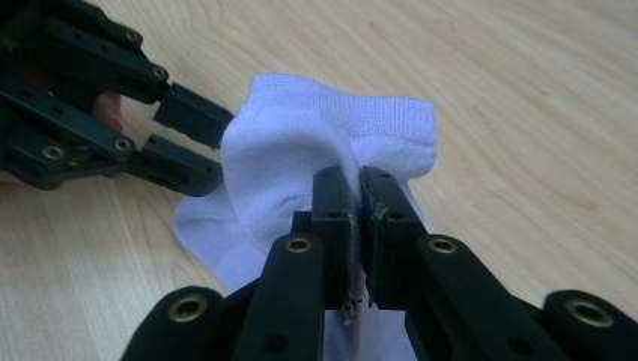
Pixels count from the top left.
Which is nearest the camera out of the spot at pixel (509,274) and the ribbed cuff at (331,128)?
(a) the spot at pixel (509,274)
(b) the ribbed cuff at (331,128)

b

